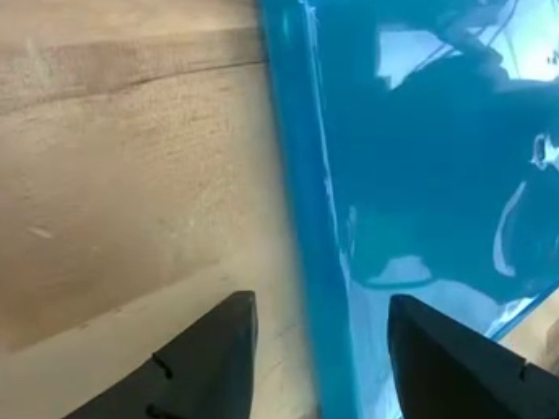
<question>depth from camera for the spot at column 454, row 142
[cm] Round it. Digits only.</question>
<answer>15</answer>
<question>Need the farther of the spot at column 343, row 195 and the spot at column 528, row 276 from the camera.</question>
<answer>spot at column 528, row 276</answer>
<question>What depth does the camera see the spot at column 184, row 138 at, in cm? Round it. Digits only.</question>
<answer>9</answer>
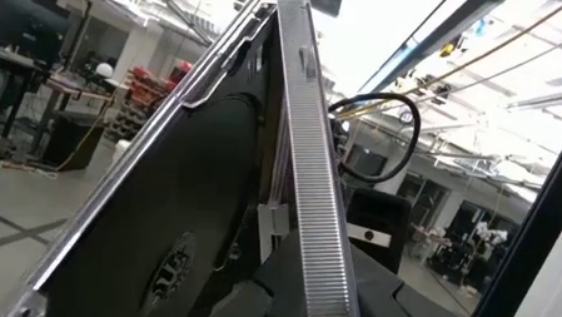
<question>depth from camera for the spot at column 29, row 103
[cm] Round it. Digits only.</question>
<answer>441</answer>
<question>Need the farther of the spot at column 31, row 5 and the spot at column 98, row 142 from the camera.</question>
<answer>spot at column 98, row 142</answer>
<question>What depth does the camera see the spot at column 428, row 199 at, in cm? Round it. Digits only.</question>
<answer>493</answer>
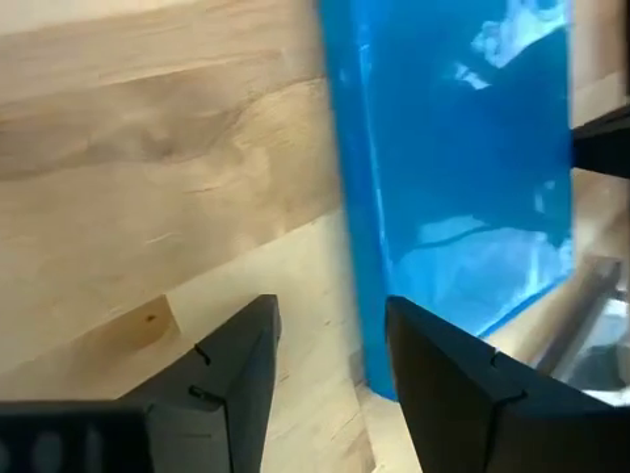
<question>depth from camera for the spot at column 461, row 306
[cm] Round it. Digits only.</question>
<answer>15</answer>
<question>Need the farther of the spot at column 273, row 63 and the spot at column 469, row 402 from the camera.</question>
<answer>spot at column 273, row 63</answer>
<question>What depth does the camera see the spot at column 410, row 51 at, in cm? Round it. Digits only.</question>
<answer>12</answer>
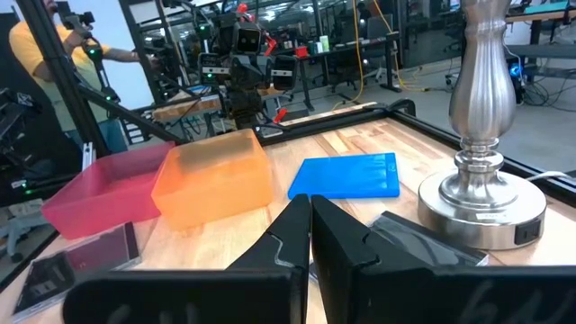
<question>depth from camera for the spot at column 349, row 113
[cm] Round it. Digits only.</question>
<answer>81</answer>
<question>Need the farther of the spot at column 314, row 124 and the spot at column 364, row 47 from the camera.</question>
<answer>spot at column 364, row 47</answer>
<question>What depth does the camera see the spot at column 431, row 34 at, in cm? Round it. Digits only.</question>
<answer>449</answer>
